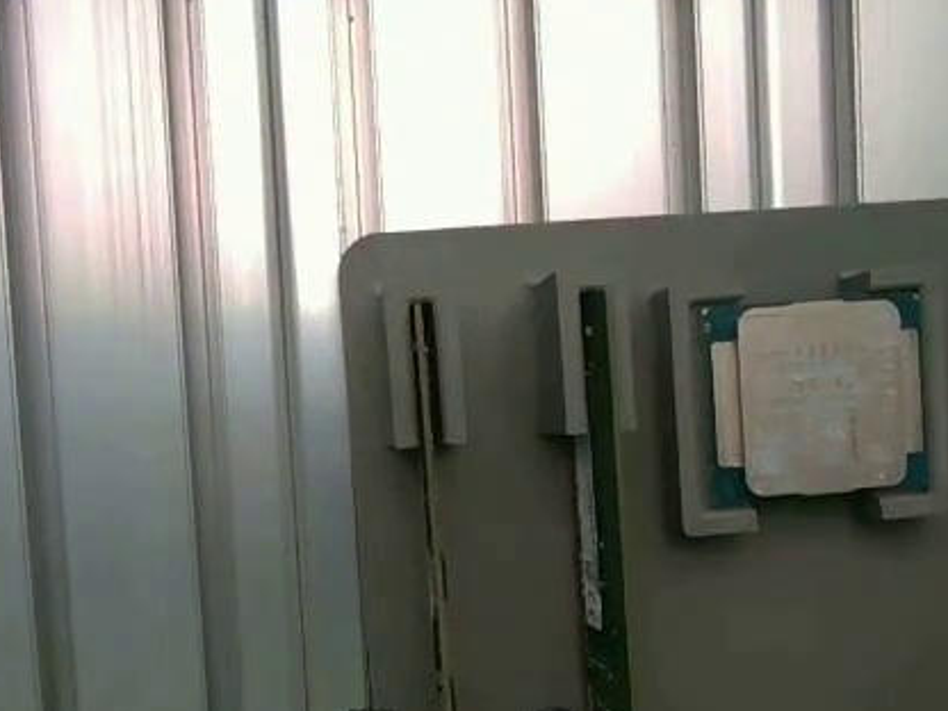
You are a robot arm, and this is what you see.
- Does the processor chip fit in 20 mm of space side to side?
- Nope.
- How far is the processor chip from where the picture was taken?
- About 202 mm.
